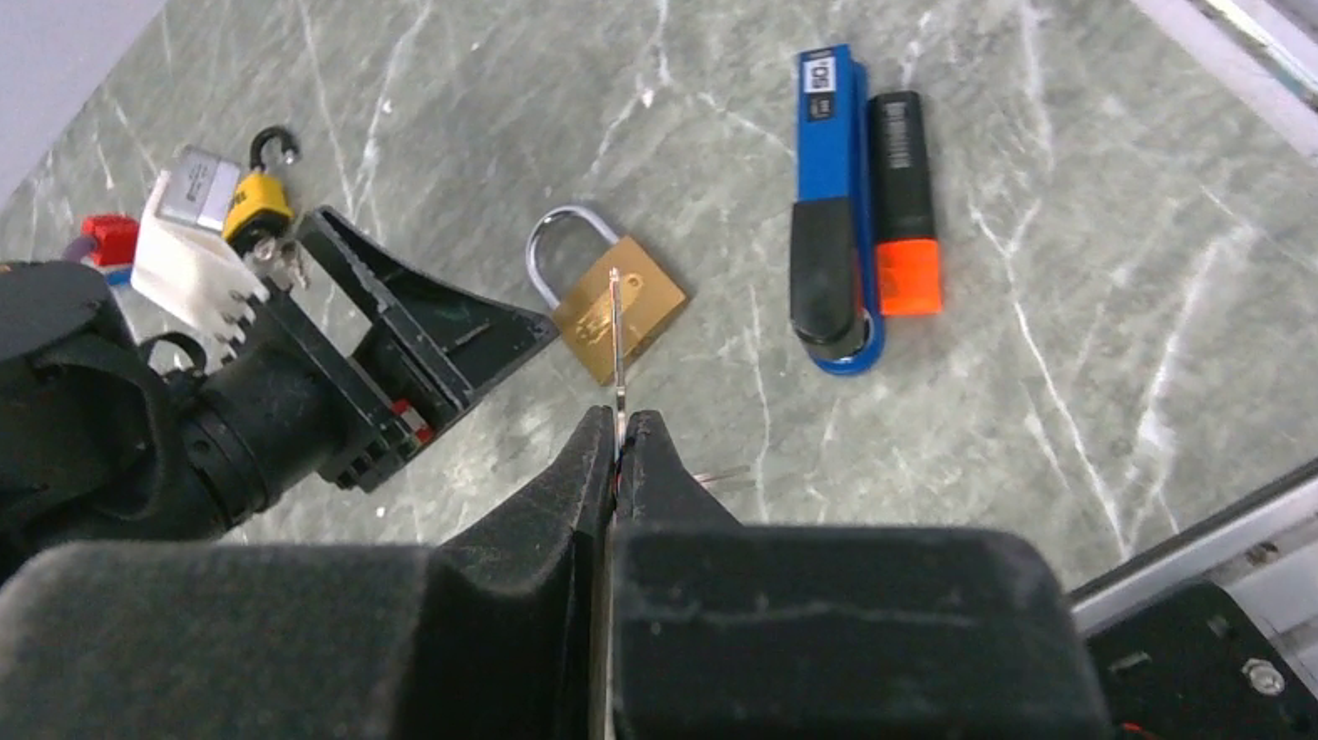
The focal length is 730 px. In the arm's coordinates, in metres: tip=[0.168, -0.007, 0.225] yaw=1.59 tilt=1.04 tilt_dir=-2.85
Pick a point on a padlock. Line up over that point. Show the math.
Padlock: at (650, 295)
Where the gripper would land: (840, 420)
Error right in the picture ≈ -0.092 m
Error up in the picture ≈ 0.064 m
Picture right, in the arm's axes = (cos(yaw), sin(yaw)) = (cos(1.59), sin(1.59)) = (-0.019, 1.000)
Picture up, in the arm's axes = (-sin(yaw), cos(yaw)) = (-1.000, -0.019)
Move = error right × picture right + error up × picture up = -0.092 × (-0.019, 1.000) + 0.064 × (-1.000, -0.019) = (-0.062, -0.093) m
Target = tip + move = (0.168, -0.007) + (-0.062, -0.093) = (0.106, -0.100) m
Length of the move = √((-0.062)² + (-0.093)²) = 0.112 m
Lined up before the move (within 0.02 m)? 0.112 ≥ 0.02, so no
